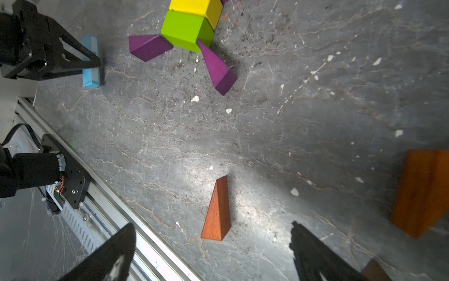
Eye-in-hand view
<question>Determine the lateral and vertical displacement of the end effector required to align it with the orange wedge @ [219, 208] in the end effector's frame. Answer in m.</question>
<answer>right by 0.001 meters and down by 0.046 meters</answer>
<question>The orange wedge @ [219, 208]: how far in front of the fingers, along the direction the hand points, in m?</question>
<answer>0.056 meters</answer>
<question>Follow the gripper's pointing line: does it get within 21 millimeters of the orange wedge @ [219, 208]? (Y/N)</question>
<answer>N</answer>
